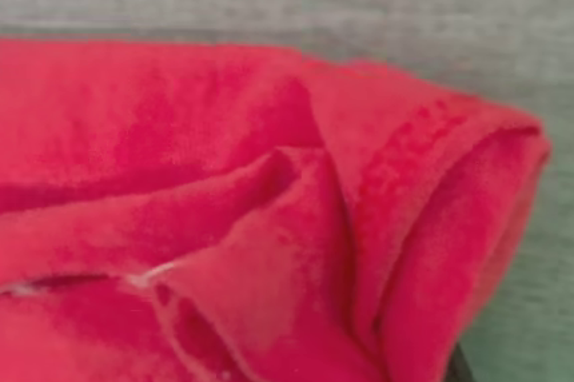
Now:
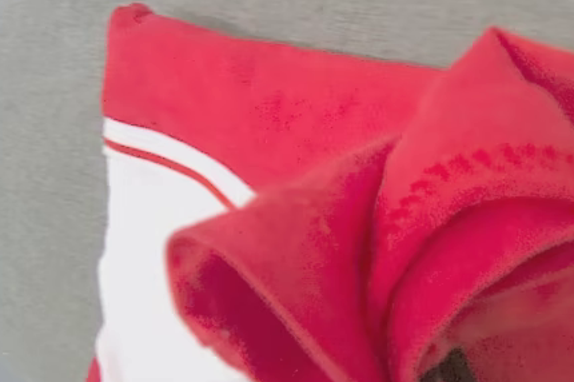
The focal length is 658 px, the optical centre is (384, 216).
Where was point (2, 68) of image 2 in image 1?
out of view
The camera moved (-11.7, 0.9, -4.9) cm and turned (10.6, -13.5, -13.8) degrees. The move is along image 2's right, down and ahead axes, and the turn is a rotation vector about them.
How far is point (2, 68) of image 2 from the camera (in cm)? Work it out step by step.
Match in image 1: out of view, so can't triangulate
Depth by eye ≈ 38.4 cm
